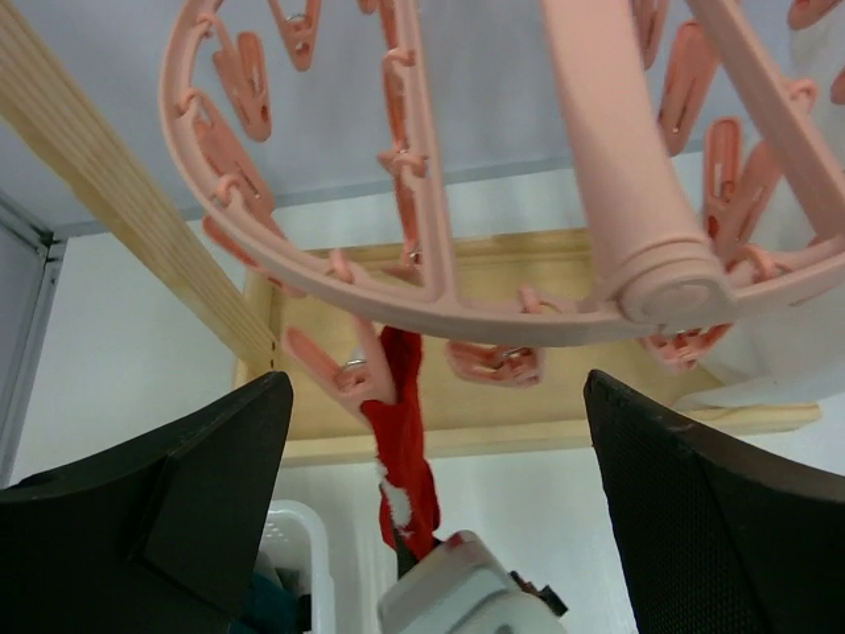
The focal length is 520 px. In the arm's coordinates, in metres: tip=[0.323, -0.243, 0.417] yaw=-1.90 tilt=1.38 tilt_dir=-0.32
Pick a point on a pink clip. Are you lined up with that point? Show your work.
Pink clip: pixel (365, 379)
Where the gripper would land if it went straight down: (452, 537)
Gap right in the image ≈ -0.025 m
Gap up in the image ≈ 0.016 m
Image right, in the arm's axes = (cos(yaw), sin(yaw)) = (cos(-1.90), sin(-1.90)) = (-0.323, -0.946)
Image up, in the arm's axes = (-sin(yaw), cos(yaw)) = (0.946, -0.323)
Move = gap right × image right + gap up × image up = -0.025 × (-0.323, -0.946) + 0.016 × (0.946, -0.323) = (0.023, 0.018) m
New position = tip + move = (0.323, -0.243) + (0.023, 0.018) = (0.346, -0.225) m
Length of the move = √(0.023² + 0.018²) = 0.029 m
Lined up (within 0.02 m)? 0.029 ≥ 0.02, so no
